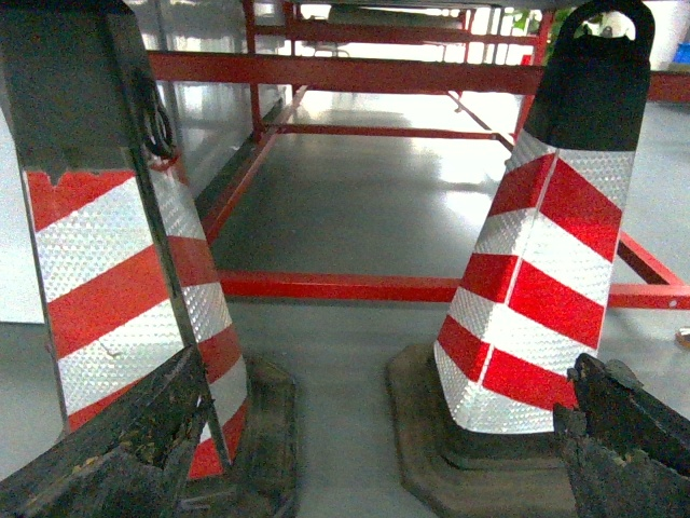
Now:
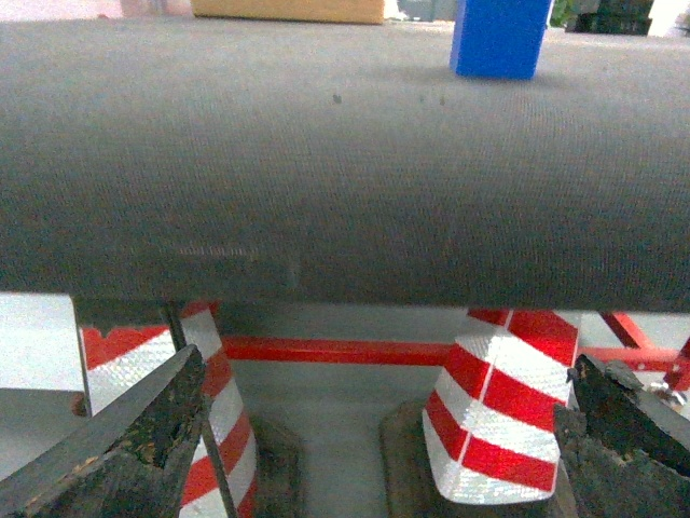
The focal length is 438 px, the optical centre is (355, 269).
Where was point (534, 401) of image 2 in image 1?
[567, 303]
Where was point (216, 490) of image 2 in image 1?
hidden
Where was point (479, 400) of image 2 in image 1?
[504, 303]
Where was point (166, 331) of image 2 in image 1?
[132, 179]
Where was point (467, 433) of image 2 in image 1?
[489, 345]
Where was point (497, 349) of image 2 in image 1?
[526, 237]
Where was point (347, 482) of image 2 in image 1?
[350, 421]
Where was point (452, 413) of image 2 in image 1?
[470, 329]
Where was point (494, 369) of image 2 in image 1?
[522, 263]
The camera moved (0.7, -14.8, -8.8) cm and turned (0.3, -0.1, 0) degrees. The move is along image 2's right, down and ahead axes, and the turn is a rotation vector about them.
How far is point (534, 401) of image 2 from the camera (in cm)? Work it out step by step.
In image 1: (567, 303)
Lens distortion: small
With the camera's turn undone = (567, 303) rotated by (-0.3, 0.1, 0) degrees = (568, 305)
Disparity in y = 305 − 401 = -96 px
Pixels from centre = 305 − 269 = 36 px
Depth = (focal length × move down − pixels from centre × move ahead) ÷ disparity = (438 × (-14.8) − 36 × (-8.8)) ÷ (-96) = (-6482.4 − (-316.8)) ÷ (-96) = -6165.6 ÷ (-96) = 64.2 cm
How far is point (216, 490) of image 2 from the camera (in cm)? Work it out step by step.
In image 1: hidden, so can't triangulate
Depth by eye ≈ 58.1 cm
